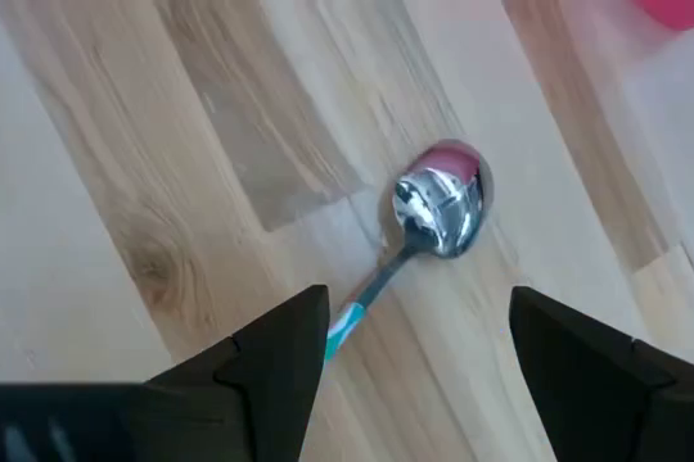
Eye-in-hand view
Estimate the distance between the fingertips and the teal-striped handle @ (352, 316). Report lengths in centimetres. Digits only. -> 4.4
